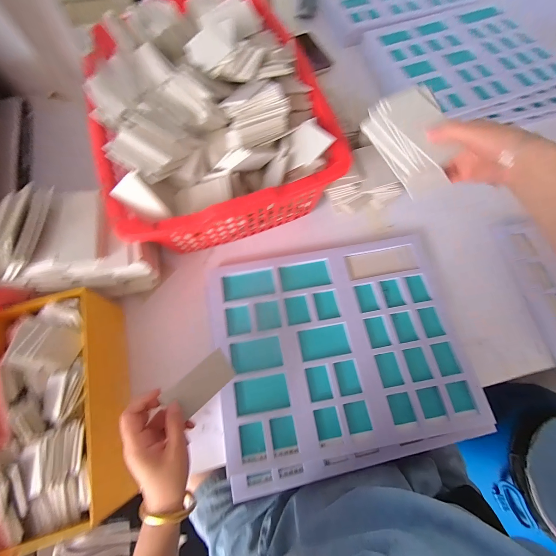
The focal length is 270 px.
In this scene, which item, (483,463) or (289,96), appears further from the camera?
(483,463)

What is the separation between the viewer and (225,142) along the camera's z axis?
17.80 inches

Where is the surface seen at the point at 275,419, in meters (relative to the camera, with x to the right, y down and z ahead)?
(-0.004, 0.230, 0.436)

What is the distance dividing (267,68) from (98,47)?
13.59 inches

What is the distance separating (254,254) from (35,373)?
41.2 cm

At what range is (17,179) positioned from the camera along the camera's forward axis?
0.59 m

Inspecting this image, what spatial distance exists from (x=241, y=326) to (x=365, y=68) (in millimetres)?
719

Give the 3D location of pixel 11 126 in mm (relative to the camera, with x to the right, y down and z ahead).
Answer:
(-634, -360, 635)

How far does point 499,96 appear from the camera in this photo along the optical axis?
646mm

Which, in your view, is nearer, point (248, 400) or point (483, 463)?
point (248, 400)

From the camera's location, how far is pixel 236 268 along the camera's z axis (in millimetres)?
551

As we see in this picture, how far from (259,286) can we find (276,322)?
80 mm

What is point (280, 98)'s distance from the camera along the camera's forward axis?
16.81 inches

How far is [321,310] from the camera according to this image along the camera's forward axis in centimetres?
49.9

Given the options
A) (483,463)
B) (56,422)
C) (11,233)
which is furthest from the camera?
(483,463)

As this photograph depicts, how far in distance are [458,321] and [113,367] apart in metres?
0.63

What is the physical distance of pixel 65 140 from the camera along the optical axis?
703mm

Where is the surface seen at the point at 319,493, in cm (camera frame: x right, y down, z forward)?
(6.2, 32.0, 39.8)

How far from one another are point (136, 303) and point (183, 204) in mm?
274

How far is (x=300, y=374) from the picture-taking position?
0.46 metres

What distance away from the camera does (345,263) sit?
531 mm

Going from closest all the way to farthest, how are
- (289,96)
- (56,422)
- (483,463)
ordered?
(56,422)
(289,96)
(483,463)

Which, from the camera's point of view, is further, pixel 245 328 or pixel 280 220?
pixel 280 220
